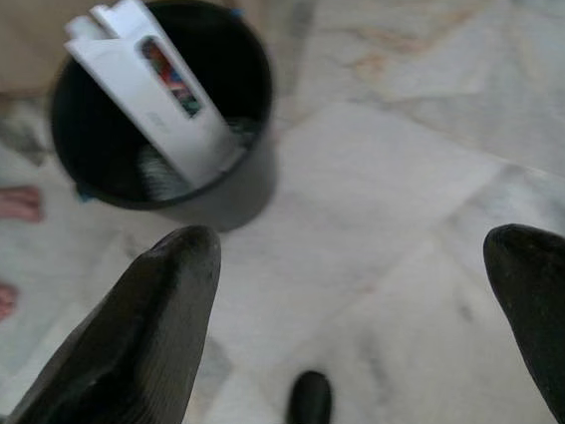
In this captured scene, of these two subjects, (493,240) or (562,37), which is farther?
(562,37)

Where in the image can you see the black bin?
[235,65]

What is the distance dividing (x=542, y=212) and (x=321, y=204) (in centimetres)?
39.5

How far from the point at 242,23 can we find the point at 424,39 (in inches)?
18.96

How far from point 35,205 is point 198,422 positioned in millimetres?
544

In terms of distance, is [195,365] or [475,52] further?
[475,52]

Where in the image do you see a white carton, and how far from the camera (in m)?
[154, 95], 0.591 m

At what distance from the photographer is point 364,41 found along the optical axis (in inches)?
32.82

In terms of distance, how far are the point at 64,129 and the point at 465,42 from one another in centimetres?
76.6

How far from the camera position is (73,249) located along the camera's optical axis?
80.4 centimetres

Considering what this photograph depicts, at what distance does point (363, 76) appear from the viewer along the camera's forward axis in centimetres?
81.6

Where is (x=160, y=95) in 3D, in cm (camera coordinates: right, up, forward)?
(-17.8, 17.1, 59.1)

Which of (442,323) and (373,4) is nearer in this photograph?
(442,323)

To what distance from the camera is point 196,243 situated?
8.5 centimetres

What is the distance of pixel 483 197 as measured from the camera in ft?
2.361

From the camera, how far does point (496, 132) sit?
75.8 cm

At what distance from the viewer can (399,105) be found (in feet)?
2.596

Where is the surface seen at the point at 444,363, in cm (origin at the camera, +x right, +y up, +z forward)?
(26.9, -25.1, 66.3)

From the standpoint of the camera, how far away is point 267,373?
2.236ft
